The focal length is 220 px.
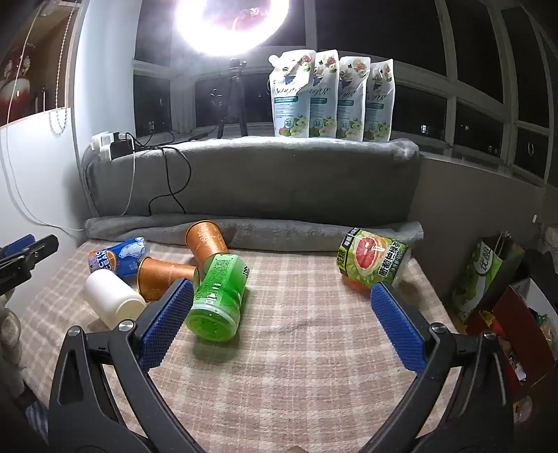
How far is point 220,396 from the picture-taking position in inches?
6.40

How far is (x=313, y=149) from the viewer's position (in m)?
0.37

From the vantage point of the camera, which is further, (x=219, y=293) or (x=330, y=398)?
(x=219, y=293)

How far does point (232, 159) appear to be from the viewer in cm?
38.6

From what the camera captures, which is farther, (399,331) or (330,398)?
(330,398)

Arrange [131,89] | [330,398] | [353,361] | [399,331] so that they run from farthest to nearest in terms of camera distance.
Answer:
[131,89]
[353,361]
[330,398]
[399,331]

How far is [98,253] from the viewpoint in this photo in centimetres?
28.1

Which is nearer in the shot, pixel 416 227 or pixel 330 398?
pixel 330 398

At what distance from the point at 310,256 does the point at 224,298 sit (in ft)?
0.66

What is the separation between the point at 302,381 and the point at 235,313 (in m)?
0.11

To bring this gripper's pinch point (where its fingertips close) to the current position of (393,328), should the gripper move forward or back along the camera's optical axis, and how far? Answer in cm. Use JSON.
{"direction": "back", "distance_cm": 5.0}

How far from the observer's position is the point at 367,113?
43.9 centimetres

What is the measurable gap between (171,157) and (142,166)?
3.32 inches

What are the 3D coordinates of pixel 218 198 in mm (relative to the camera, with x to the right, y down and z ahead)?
(-125, -45, 423)

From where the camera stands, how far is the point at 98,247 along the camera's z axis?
397 millimetres

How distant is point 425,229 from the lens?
421 mm

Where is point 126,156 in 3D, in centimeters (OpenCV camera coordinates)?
(-36.6, -15.0, 39.8)

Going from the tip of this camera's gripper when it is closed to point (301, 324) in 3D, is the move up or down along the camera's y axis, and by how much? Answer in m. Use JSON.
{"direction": "down", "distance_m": 0.100}

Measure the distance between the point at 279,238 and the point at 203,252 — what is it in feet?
0.47

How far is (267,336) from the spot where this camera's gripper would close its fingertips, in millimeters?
158

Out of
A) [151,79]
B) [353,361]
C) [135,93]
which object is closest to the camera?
[353,361]

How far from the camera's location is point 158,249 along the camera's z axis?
0.41 m

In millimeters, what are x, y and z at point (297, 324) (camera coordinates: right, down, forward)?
(22, 137, 258)

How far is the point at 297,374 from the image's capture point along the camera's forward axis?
192 millimetres

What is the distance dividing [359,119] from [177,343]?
21.63 inches

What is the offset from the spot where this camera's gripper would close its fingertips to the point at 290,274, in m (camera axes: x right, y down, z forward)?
(0.016, 0.053, 0.221)

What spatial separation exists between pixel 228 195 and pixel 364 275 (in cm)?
29.1
